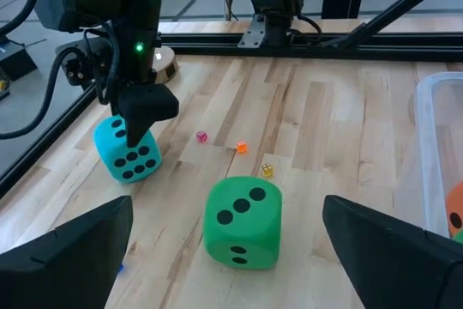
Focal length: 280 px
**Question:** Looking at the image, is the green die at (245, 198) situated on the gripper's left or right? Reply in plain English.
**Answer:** Right, judging by the image.

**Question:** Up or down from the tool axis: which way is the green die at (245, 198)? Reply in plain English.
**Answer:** The gripper should go down.

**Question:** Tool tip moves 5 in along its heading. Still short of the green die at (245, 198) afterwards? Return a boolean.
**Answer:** True

